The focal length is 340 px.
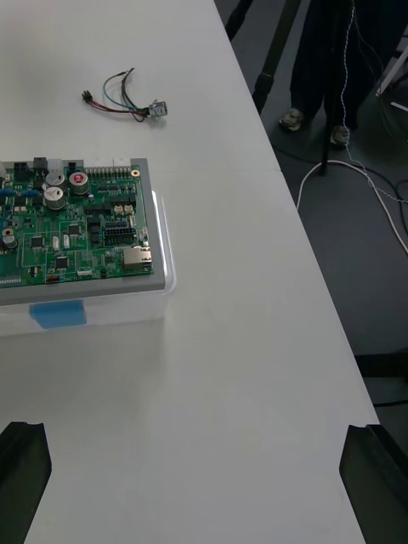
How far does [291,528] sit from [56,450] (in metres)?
0.269

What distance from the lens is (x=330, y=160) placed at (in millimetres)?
1726

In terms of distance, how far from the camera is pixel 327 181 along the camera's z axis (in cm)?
165.2

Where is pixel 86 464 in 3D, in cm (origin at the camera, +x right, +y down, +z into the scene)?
(-12.2, 20.8, 35.9)

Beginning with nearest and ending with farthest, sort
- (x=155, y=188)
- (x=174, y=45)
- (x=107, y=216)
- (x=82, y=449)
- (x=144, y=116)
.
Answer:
(x=107, y=216), (x=82, y=449), (x=155, y=188), (x=144, y=116), (x=174, y=45)

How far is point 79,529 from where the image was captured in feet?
1.091

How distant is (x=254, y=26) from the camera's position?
2.268 metres

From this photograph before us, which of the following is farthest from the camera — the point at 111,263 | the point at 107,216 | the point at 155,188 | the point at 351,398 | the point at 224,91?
the point at 224,91

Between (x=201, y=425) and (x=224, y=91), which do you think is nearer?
(x=201, y=425)

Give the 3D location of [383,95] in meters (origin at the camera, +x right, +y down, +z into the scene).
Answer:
(1.166, -1.122, 2.087)

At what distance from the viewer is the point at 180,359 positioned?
1.398 ft

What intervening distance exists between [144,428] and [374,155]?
1.930 metres

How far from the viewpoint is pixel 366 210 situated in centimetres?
159.2

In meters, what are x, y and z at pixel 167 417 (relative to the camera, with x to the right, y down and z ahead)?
(-0.038, 0.171, 0.392)

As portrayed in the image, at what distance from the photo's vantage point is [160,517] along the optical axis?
34.6cm

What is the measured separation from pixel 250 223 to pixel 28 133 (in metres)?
0.412

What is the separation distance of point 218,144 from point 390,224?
1.277m

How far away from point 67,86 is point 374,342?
126.8 centimetres

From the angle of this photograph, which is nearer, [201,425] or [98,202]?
[98,202]

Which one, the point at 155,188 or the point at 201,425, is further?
the point at 155,188

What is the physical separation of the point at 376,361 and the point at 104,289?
121.5 centimetres

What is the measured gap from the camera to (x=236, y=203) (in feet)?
1.844

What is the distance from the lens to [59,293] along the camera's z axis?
0.297 m
